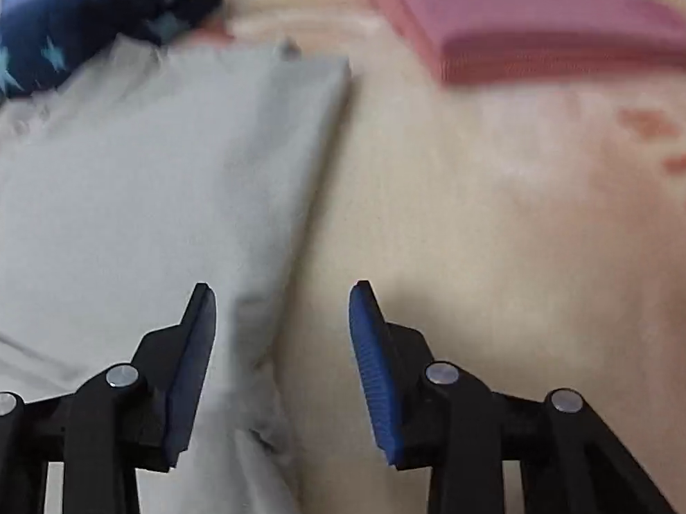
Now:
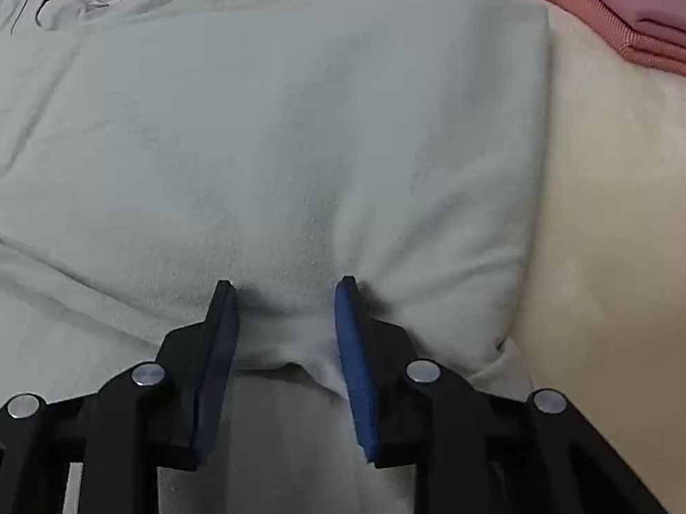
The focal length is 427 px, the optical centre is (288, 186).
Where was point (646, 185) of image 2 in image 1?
[417, 225]
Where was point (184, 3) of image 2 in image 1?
[79, 120]
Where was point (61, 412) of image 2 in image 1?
on the gripper
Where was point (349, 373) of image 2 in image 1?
on the gripper
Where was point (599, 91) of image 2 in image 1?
[395, 134]
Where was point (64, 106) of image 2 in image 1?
[3, 221]
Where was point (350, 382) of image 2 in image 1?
on the gripper
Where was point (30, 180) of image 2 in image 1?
out of view
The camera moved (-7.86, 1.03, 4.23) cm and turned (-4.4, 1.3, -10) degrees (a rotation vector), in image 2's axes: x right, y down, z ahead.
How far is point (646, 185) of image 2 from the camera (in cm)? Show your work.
In image 1: (417, 225)
Lens distortion: too large to triangulate
Depth ≈ 10.4 cm
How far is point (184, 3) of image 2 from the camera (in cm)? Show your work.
In image 1: (79, 120)
Lens distortion: too large to triangulate
Depth ≈ 20.8 cm
